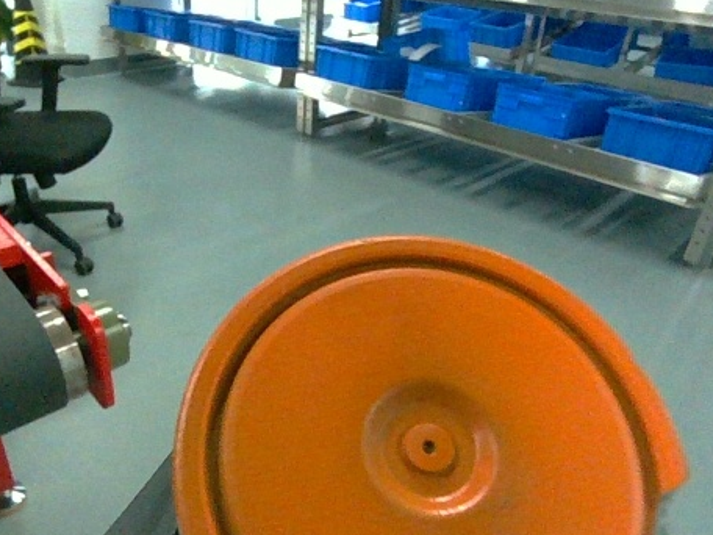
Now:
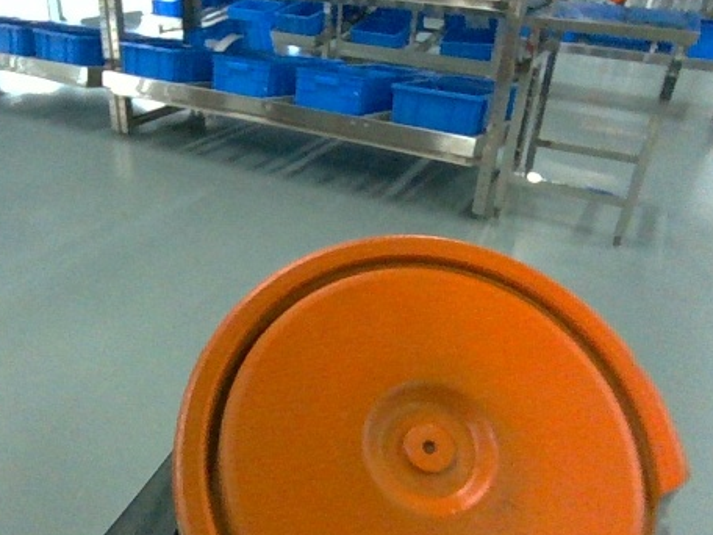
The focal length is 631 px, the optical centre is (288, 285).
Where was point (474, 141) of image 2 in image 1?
[700, 180]
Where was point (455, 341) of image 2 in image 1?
moved
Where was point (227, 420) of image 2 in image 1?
moved
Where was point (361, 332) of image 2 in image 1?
moved
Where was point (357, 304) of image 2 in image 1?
moved
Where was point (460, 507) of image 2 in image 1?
moved
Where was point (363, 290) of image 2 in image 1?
moved
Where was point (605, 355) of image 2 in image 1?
on the gripper
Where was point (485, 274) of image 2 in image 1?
on the gripper
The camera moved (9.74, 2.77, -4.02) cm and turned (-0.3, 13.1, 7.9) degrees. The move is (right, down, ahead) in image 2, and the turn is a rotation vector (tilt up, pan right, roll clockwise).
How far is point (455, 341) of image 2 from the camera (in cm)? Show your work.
In image 1: it moved, so can't triangulate
Depth by eye ≈ 6.6 cm
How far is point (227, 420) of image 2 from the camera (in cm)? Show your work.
In image 1: it moved, so can't triangulate
Depth by eye ≈ 6.6 cm
